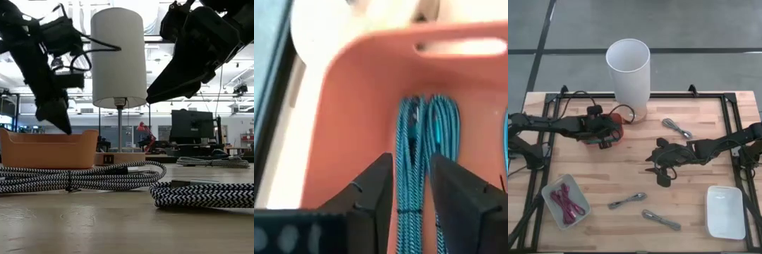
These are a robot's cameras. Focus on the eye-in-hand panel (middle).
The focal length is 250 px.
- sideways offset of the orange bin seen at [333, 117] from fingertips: left by 4.5 centimeters
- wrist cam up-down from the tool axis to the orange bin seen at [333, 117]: up by 0.4 centimeters
